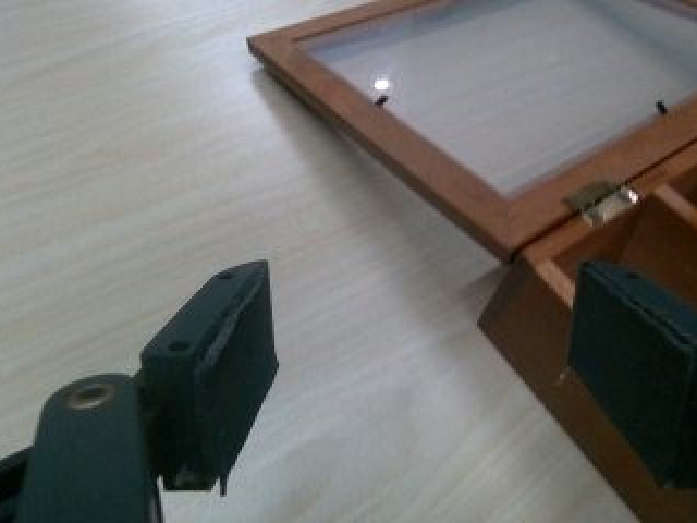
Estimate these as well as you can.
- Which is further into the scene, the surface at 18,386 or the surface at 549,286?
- That would be the surface at 18,386.
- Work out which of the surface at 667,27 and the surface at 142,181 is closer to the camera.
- It looks like the surface at 142,181 is nearer.
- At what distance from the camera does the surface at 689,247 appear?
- 6.3 in or so.
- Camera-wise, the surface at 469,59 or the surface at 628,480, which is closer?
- The surface at 628,480 is closer.
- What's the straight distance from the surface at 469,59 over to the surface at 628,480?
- It's about 9.5 in.
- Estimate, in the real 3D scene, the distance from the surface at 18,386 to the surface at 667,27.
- 17.0 in
